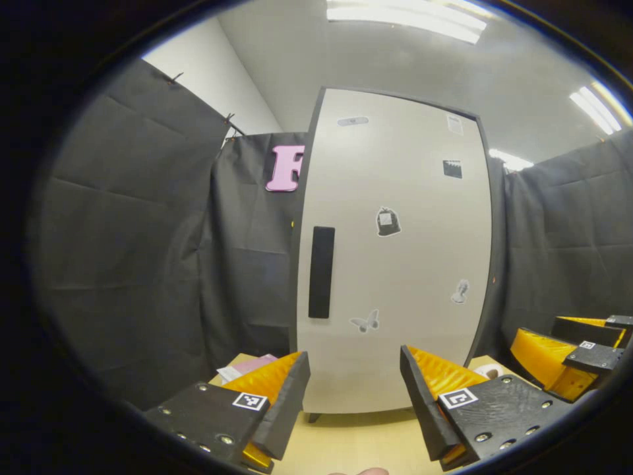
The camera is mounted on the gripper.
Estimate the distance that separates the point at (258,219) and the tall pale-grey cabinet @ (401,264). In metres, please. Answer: ~0.883 metres
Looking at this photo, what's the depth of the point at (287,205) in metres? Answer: ~1.093 metres
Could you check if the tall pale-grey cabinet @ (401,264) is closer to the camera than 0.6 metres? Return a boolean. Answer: True
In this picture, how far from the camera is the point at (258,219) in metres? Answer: ~1.077 metres
